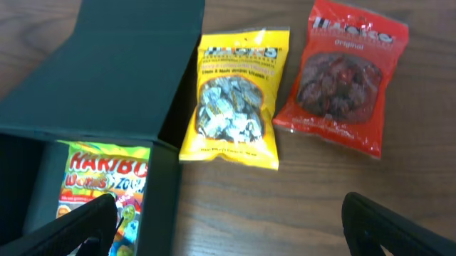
Query: Tell me: left or right, which way does the red Haribo bag at [333, 109] have to move in this photo to be in line with the gripper?
Result: left
Query: Considering only down and up in the image, which one backs the gripper off from the yellow bag at [241, 56]?
Result: down
Query: Which direction, right or left, would a robot push the yellow bag at [241, 56] to get it to the red Haribo bag at [333, 109]?
Result: right
Query: Vertical direction only, in the image: which way is the red Haribo bag at [333, 109] from the yellow bag at [241, 56], up or down?
Result: down
